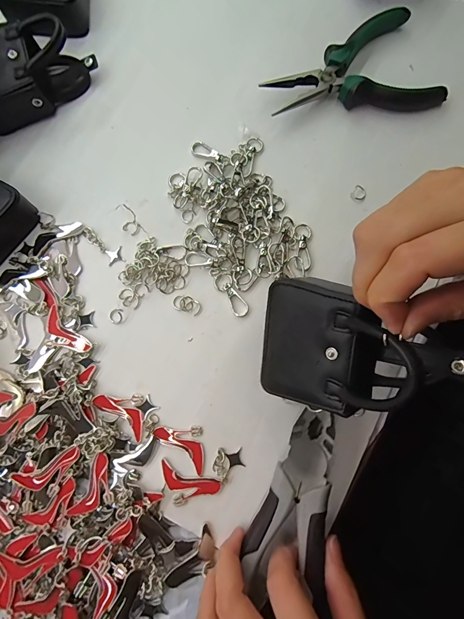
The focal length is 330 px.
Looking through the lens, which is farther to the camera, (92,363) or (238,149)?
(238,149)

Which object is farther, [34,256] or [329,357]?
[34,256]

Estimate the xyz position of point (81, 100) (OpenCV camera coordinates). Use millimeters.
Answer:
(-141, -195, 304)

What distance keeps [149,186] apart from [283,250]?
0.428 ft

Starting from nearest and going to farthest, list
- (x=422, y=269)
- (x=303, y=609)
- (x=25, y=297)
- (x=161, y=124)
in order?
(x=422, y=269)
(x=303, y=609)
(x=25, y=297)
(x=161, y=124)

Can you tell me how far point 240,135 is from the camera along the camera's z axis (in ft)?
0.959

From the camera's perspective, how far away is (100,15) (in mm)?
322

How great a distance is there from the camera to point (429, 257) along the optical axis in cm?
12.8

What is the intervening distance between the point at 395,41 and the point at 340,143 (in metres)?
0.131

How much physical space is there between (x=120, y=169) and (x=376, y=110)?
0.773 ft

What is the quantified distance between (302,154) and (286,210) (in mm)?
56

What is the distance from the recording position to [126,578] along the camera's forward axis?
0.736 feet

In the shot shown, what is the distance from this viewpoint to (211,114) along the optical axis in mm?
298

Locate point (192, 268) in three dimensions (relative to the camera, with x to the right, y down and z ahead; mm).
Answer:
(-33, -34, 270)

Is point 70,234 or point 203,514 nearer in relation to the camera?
point 203,514

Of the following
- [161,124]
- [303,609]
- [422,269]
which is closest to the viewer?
[422,269]

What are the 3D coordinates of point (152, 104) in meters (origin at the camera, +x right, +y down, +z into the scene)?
(-0.075, -0.193, 0.308)

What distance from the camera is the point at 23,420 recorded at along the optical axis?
0.244 m

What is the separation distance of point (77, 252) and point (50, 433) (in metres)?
0.144

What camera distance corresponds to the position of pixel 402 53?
1.072ft

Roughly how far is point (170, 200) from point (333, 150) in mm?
151

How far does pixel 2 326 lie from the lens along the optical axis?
263 millimetres

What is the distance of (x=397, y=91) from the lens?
0.279 meters
